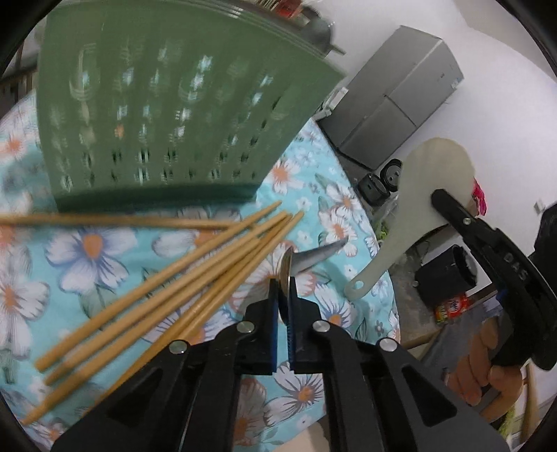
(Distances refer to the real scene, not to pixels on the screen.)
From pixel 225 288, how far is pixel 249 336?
6.6 centimetres

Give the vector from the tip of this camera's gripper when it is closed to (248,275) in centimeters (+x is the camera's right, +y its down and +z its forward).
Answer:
(-2.2, -0.4, 2.3)

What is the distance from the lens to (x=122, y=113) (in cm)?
7.4

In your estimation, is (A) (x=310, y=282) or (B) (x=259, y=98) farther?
(A) (x=310, y=282)

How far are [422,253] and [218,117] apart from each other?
2.103 metres

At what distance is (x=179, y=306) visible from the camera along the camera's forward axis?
0.112m

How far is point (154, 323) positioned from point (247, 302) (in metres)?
0.066

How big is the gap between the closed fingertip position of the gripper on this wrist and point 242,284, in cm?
3.2

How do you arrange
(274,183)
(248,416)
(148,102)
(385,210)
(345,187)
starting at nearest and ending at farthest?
(148,102)
(248,416)
(274,183)
(345,187)
(385,210)

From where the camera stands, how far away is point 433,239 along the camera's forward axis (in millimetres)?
1584

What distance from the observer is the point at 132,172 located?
110 millimetres

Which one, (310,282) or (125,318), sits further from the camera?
(310,282)

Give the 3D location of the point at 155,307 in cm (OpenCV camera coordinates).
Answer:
(-7.1, 4.2, 10.3)

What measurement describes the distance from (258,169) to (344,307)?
14.6 cm

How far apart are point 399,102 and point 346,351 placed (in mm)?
2120

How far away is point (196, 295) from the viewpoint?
0.413 feet

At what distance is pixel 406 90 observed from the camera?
51.83 inches

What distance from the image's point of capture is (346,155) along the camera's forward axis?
6.456 feet

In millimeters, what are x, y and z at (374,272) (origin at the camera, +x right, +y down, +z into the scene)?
(85, 33, 175)

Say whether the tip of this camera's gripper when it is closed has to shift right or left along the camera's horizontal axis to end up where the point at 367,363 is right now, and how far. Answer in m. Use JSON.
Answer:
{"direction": "right", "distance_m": 0.033}

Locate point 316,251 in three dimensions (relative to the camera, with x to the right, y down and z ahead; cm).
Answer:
(3.4, 1.6, 19.4)

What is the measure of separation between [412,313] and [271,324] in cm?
150.9

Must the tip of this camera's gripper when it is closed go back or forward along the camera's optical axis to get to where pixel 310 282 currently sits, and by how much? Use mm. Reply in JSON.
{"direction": "forward", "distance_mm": 50}

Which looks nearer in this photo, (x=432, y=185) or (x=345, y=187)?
(x=432, y=185)

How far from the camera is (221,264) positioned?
14.0 centimetres

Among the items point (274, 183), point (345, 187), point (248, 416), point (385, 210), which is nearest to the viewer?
point (248, 416)

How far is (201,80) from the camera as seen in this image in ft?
0.271
